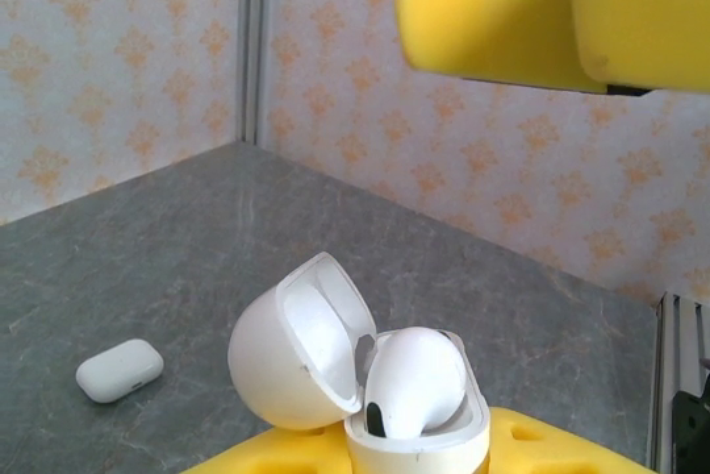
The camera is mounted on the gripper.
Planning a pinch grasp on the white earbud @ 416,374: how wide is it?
0.6 inches.
